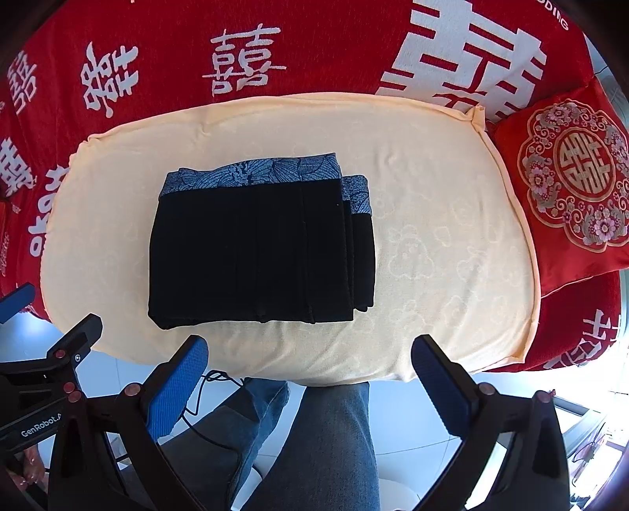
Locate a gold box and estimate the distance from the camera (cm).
The camera can't see the gold box from here.
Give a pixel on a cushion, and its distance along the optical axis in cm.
(452, 244), 33.4 cm
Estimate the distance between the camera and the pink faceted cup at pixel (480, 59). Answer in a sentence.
There isn't a pink faceted cup in this view.
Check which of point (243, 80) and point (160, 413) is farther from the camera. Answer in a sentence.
Point (243, 80) lies farther out.
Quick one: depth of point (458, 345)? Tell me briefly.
Roughly 32.3 cm from the viewpoint.
